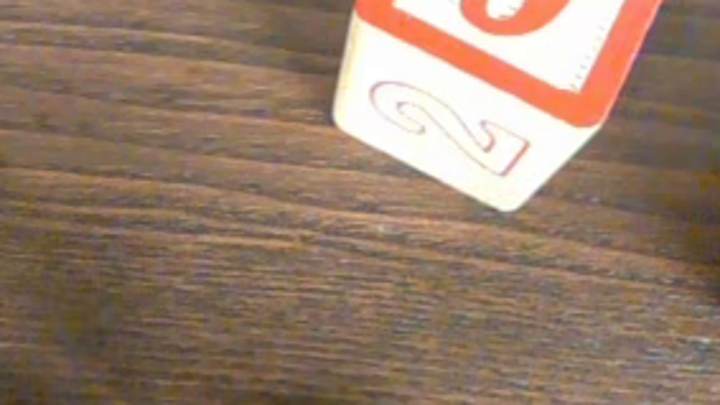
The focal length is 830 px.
**Question:** Camera-to-point at <647, 373> range, in centimeters? Use a full sentence.
**Answer:** The distance between the camera and the point at <647, 373> comes out to 11.9 centimeters.

**Question:** What's the camera's distance to the point at <108, 207>, in centimeters? Use a full sentence.
**Answer:** The z-distance from the camera to the point at <108, 207> is 11.8 centimeters.

**Question:** distance camera the point at <108, 14>
In centimeters, please. Use a full sentence.
**Answer:** Seen from the camera, the point at <108, 14> lies at a depth of 12.8 centimeters.

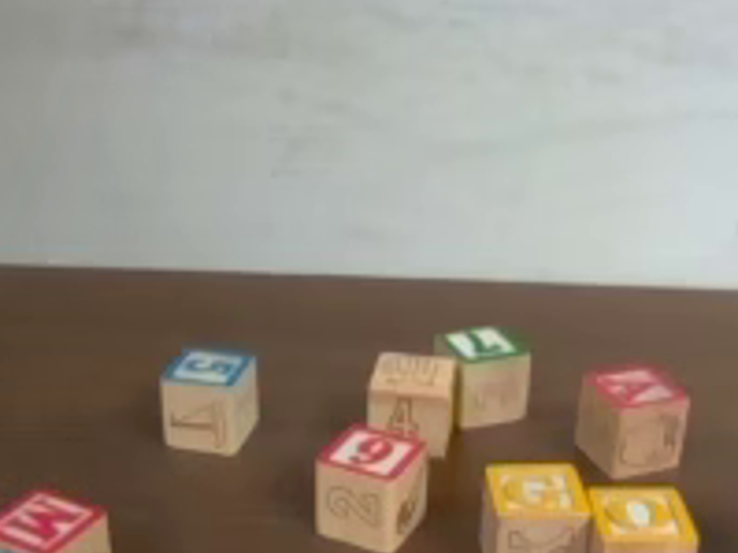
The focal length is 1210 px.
**Question:** Camera-to-point at <213, 146> range, in centimeters? Use a full sentence.
**Answer:** The distance between the camera and the point at <213, 146> comes out to 61.5 centimeters.

**Question:** What's the camera's distance to the point at <294, 365>, in centimeters? Use a full sentence.
**Answer:** The z-distance from the camera to the point at <294, 365> is 53.8 centimeters.

**Question:** distance camera the point at <535, 217>
In centimeters, please. Use a full sentence.
**Answer:** Seen from the camera, the point at <535, 217> lies at a depth of 61.8 centimeters.

